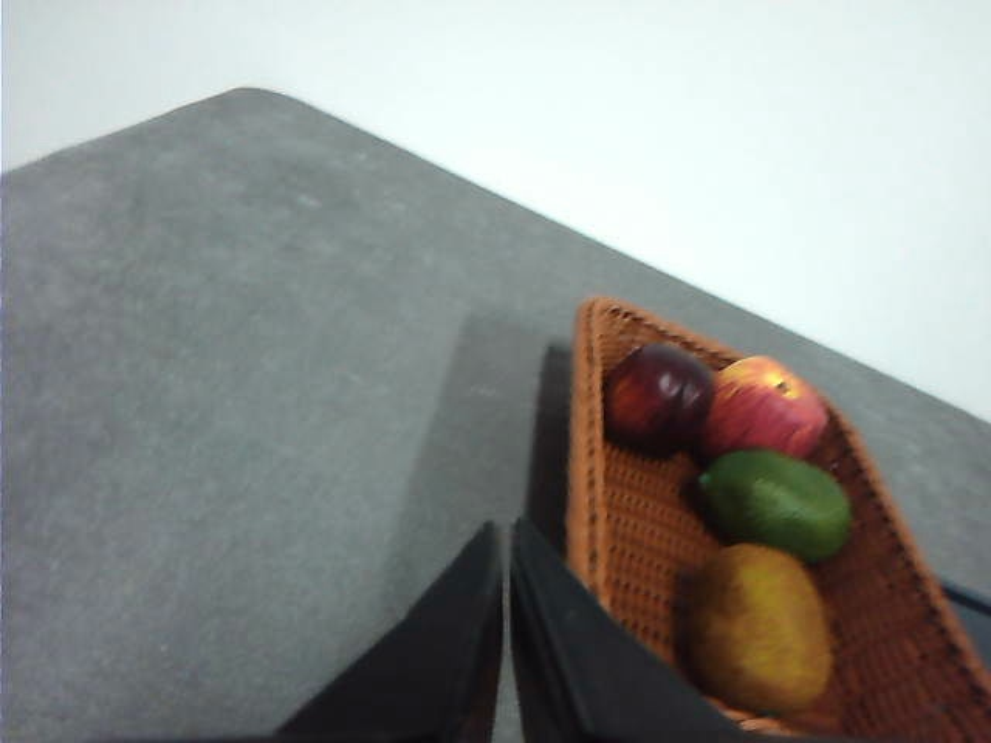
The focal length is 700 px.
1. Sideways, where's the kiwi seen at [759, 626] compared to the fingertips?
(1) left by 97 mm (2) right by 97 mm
2
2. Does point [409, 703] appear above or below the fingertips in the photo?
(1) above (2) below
2
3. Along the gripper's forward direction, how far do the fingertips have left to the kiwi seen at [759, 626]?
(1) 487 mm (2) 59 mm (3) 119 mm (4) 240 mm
3
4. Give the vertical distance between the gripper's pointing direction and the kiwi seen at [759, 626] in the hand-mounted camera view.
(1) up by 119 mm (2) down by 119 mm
2
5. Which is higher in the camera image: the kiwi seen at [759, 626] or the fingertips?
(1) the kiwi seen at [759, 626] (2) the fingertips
2
